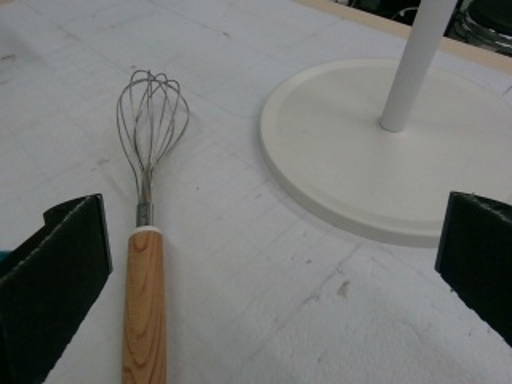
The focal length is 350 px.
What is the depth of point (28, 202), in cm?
25.0
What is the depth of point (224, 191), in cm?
24.9
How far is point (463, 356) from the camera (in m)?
0.169
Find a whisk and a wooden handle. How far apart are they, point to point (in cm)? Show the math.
Whisk: at (151, 101), depth ≈ 32.6 cm
Wooden handle: at (144, 338), depth ≈ 16.6 cm
Offset in the image plane ≈ 15.9 cm
Depth offset = 32.6 - 16.6 = 16.0 cm
Distance = √(offset in the image plane² + depth offset²) = √(15.9² + 16.0²) = 22.6 cm
